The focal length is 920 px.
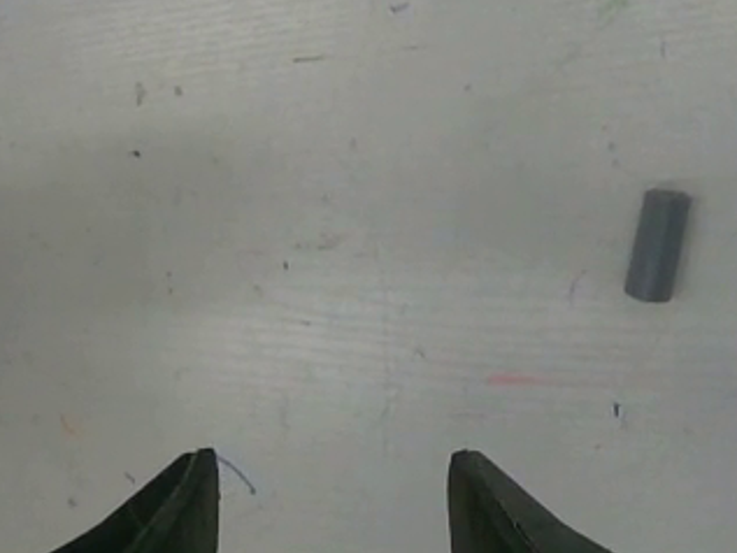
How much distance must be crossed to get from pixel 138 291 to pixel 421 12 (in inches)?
5.44

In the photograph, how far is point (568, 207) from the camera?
0.267 meters

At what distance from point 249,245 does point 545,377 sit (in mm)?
105

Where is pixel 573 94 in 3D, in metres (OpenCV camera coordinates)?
(0.058, -0.051, 0.261)

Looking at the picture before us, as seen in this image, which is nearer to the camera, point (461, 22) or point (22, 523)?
point (461, 22)

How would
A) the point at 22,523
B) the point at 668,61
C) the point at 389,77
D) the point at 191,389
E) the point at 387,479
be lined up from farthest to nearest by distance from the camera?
the point at 22,523 → the point at 191,389 → the point at 387,479 → the point at 389,77 → the point at 668,61

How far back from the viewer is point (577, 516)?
284 mm

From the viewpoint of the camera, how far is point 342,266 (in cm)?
29.5

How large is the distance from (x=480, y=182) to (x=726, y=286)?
0.247 feet

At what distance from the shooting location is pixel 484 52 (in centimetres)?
26.7

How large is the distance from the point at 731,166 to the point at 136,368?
209 millimetres

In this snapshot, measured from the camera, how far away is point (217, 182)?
30.5 cm

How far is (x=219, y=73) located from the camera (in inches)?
11.69

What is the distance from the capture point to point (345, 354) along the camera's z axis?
0.300m

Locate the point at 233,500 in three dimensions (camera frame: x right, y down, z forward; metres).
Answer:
(-0.049, 0.081, 0.327)

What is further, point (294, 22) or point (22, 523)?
point (22, 523)

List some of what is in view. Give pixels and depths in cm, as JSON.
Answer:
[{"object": "loose grey cap", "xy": [656, 242], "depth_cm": 25.4}]

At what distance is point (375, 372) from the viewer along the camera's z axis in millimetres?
298
